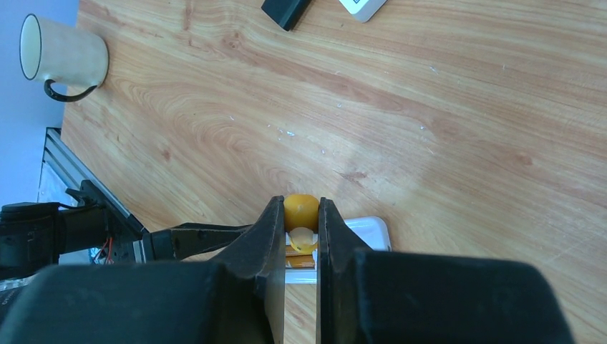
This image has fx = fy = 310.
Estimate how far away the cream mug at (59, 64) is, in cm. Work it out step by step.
Real size ~ 10.7 cm
Edge pixels: (50, 96), (71, 26)
Size in the image = sqrt((71 - 50)**2 + (96 - 26)**2) = 73 px
Depth = focal length * real size / size in the image = 310 * 10.7 / 73 = 45.4 cm
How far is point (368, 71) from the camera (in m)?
0.238
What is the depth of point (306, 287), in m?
0.276
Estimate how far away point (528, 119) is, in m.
0.182
